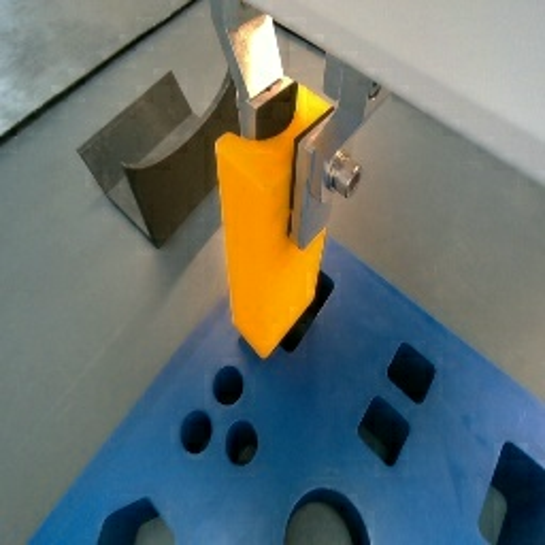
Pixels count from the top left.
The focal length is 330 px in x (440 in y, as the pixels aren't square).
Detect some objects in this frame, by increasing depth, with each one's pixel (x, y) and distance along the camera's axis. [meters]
blue board with holes: [369, 409]; 0.206 m
dark grey curved block: [154, 160]; 0.265 m

